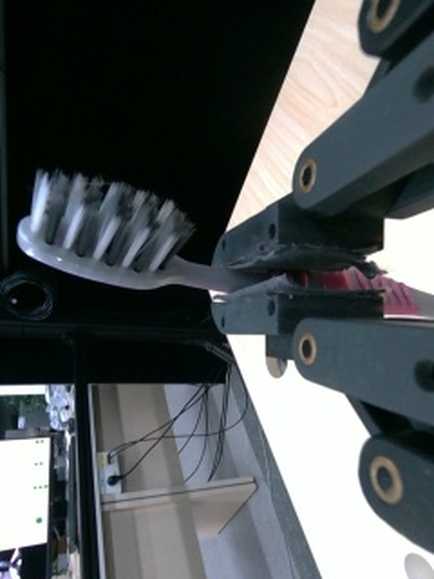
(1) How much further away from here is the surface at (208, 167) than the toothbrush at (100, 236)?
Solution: 111.2 cm
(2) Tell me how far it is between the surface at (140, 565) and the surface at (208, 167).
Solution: 133.7 cm
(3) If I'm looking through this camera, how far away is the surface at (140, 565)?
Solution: 127.2 cm
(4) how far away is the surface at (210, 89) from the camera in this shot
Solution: 105.9 cm
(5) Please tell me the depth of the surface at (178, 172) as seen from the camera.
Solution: 118.2 cm
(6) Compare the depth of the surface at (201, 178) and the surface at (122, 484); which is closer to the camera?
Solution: the surface at (201, 178)
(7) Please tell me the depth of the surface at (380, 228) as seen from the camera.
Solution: 8.7 cm
